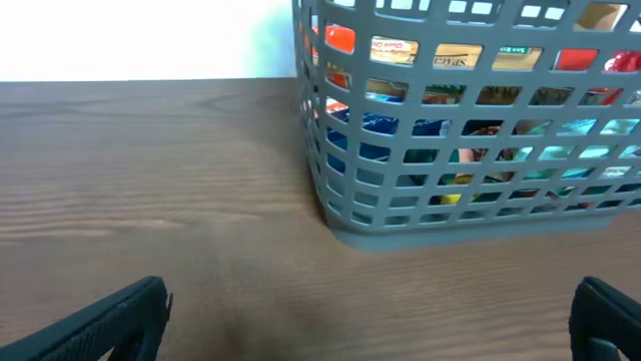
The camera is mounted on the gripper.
Question: Can you tell how far the spot at pixel (258, 314) is from the camera? [mm]
Answer: It's about 248 mm away.

Question: i need the depth for the spot at pixel (239, 337)
[mm]
Answer: About 233 mm from the camera.

Question: In terms of distance from the camera, by what margin does the spot at pixel (65, 174) exceed the spot at pixel (601, 58)? [mm]
Answer: 164 mm more distance.

Question: Depth to the spot at pixel (29, 24), please. [mm]
Answer: The camera is 463 mm from the spot at pixel (29, 24).

Question: For the spot at pixel (432, 322) and the spot at pixel (145, 226), whose distance to the camera is larger?
Answer: The spot at pixel (145, 226) is the farther one.

